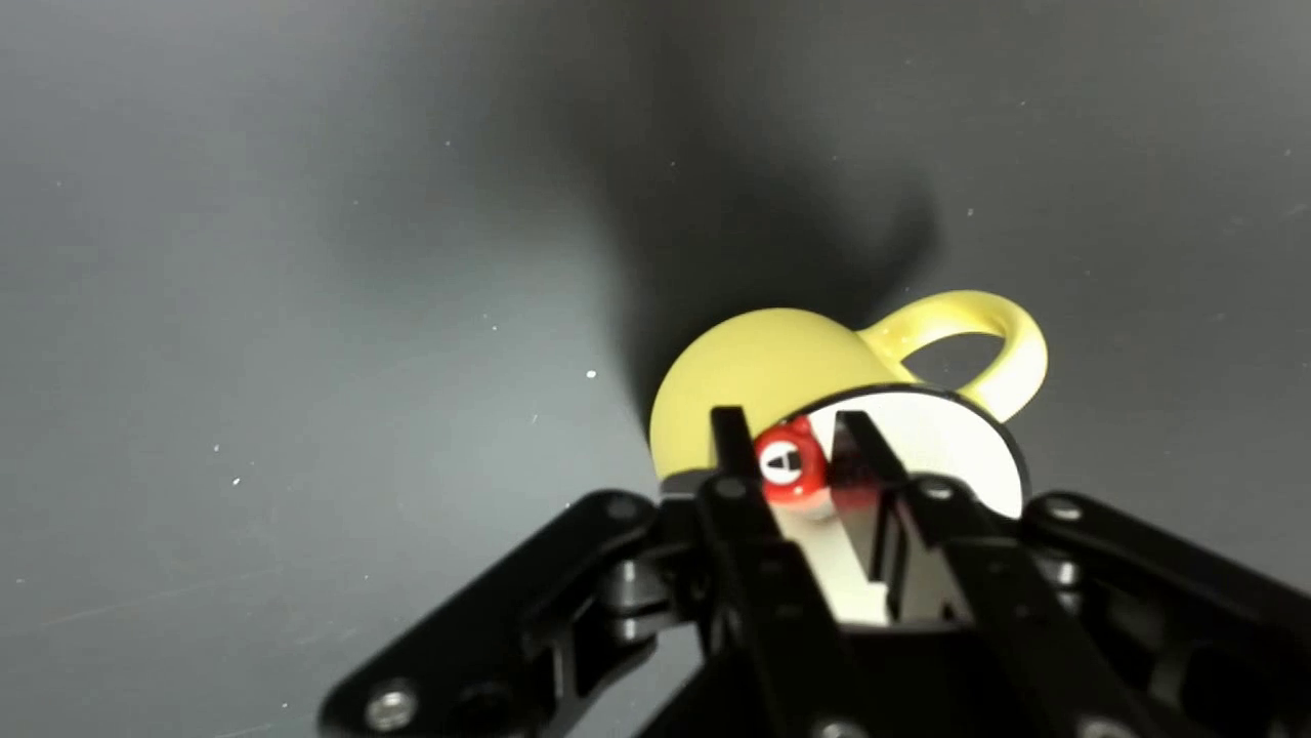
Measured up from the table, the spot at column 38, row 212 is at 0.0 centimetres.
